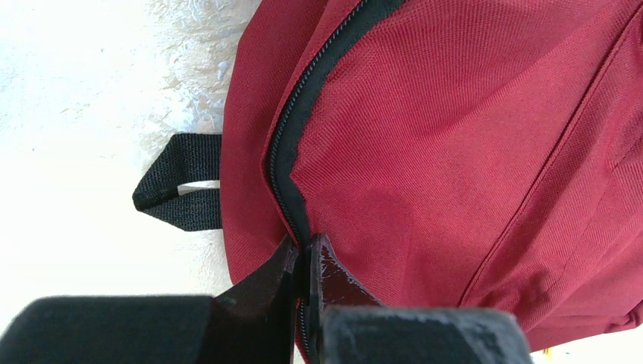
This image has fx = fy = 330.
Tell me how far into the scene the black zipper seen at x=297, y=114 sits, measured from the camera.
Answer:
Approx. 0.116 meters.
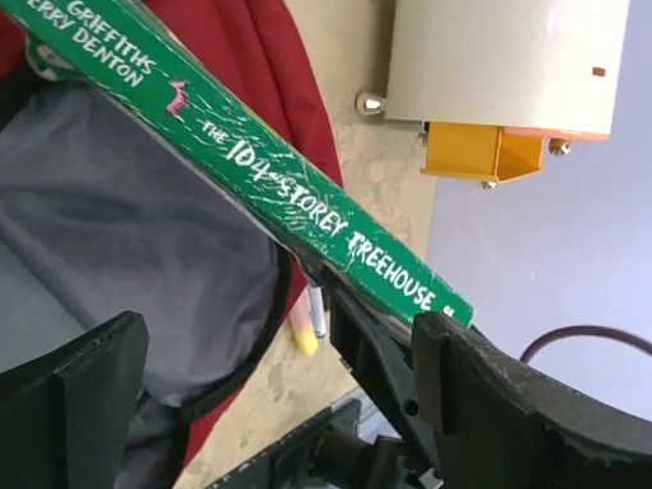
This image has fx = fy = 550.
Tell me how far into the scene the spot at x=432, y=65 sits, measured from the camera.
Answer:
Approx. 0.537 meters.
